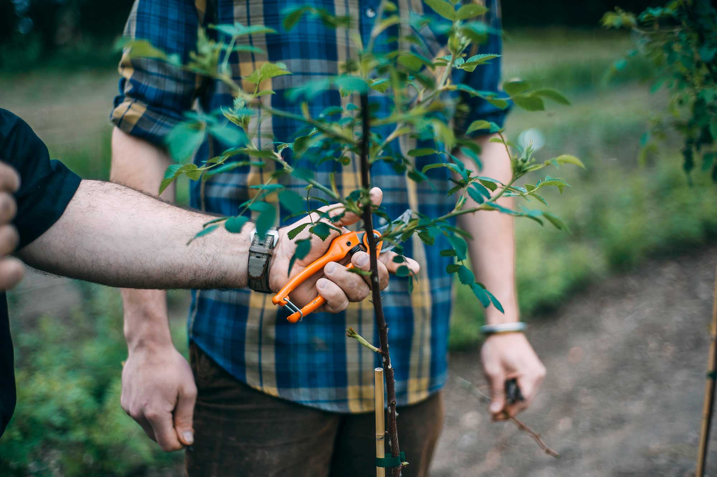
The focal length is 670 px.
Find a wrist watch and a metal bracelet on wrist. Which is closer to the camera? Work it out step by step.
Wrist watch: pixel (261, 259), depth ≈ 72.8 cm
Metal bracelet on wrist: pixel (502, 328), depth ≈ 100.1 cm
Compare the depths: 72.8 < 100.1
Closer: wrist watch
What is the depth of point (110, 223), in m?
0.72
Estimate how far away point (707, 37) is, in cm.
91.2
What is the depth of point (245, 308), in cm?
87.0
